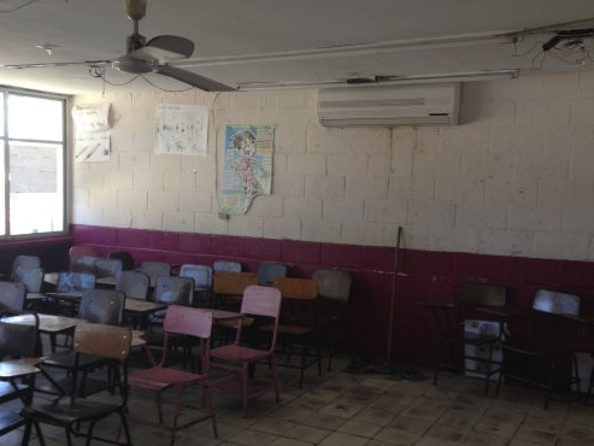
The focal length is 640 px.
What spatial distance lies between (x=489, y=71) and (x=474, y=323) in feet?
7.74

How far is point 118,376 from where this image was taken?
4.97m

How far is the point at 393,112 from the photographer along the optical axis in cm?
637

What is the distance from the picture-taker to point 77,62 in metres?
6.12

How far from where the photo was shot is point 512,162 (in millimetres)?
6183

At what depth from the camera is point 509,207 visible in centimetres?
620

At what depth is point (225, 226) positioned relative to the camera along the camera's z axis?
7563 mm

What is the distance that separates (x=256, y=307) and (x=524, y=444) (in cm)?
236

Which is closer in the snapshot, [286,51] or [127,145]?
[286,51]

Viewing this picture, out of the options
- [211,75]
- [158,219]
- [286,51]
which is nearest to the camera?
[286,51]

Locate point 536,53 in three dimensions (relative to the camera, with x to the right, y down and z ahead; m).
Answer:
(1.92, -1.35, 5.20)

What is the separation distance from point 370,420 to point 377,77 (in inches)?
128

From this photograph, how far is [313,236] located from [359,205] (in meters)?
0.64

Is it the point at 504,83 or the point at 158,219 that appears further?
the point at 158,219

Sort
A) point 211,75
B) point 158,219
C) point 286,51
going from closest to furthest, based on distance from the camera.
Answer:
point 286,51
point 211,75
point 158,219

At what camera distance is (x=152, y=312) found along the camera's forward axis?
17.5ft

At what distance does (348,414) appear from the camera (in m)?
5.14

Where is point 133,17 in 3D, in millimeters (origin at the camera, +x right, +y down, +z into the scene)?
(-975, -1222, 3804)

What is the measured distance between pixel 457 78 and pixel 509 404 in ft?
9.78

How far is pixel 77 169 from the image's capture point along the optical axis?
8.59 meters

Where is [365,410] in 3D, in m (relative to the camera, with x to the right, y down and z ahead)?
(0.56, 1.54, 5.24)

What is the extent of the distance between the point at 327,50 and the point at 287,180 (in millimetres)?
2216

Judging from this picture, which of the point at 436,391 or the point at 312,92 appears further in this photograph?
the point at 312,92
